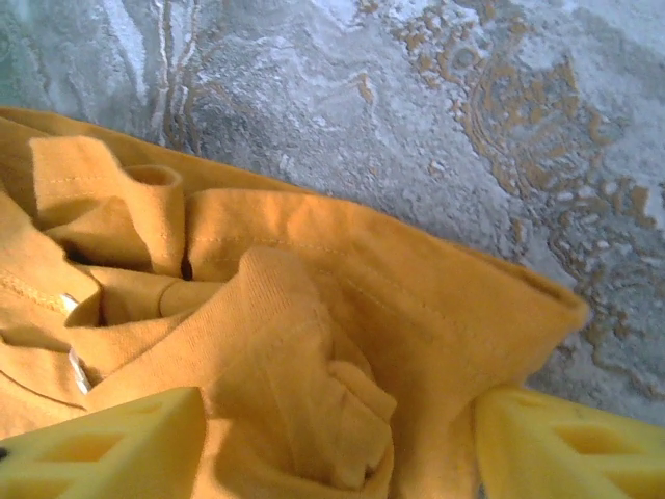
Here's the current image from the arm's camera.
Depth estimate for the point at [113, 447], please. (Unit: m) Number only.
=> 0.066
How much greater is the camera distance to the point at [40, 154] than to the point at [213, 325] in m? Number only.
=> 0.044
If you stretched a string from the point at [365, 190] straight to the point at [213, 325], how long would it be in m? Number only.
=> 0.055
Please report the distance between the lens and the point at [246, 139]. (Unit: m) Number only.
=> 0.134
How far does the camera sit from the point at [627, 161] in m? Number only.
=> 0.090
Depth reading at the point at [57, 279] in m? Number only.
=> 0.134
